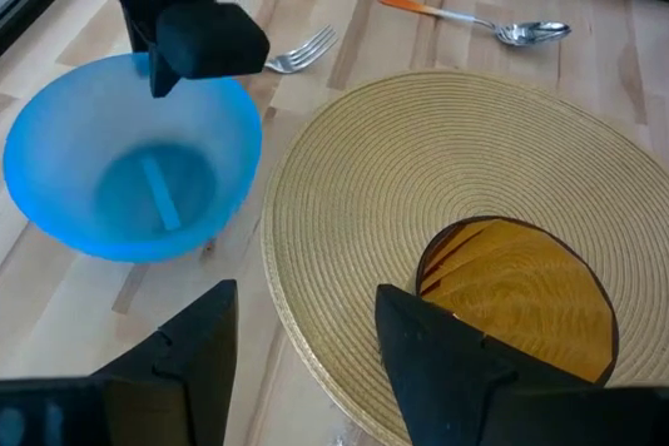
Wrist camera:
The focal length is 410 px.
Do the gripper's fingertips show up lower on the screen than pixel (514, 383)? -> No.
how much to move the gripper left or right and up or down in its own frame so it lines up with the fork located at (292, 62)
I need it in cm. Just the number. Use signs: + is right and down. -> [0.6, -7.5]
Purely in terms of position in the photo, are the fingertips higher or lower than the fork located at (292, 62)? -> Lower.
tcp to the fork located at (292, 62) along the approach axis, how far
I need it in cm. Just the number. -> 34.5
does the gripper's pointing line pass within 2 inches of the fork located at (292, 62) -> No.
